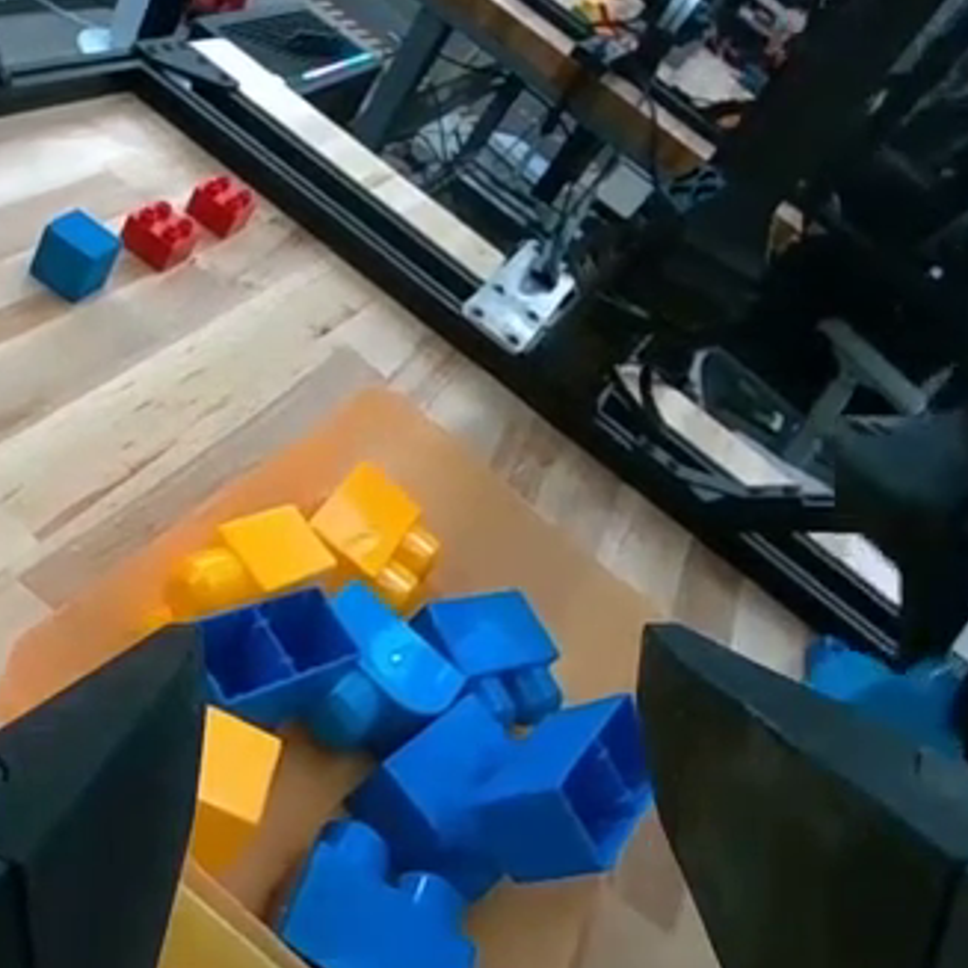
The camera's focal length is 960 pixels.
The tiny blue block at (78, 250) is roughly 1.4 inches across.
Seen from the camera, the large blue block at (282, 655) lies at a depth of 12.8 inches.
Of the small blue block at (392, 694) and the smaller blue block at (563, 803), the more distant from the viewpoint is the small blue block.
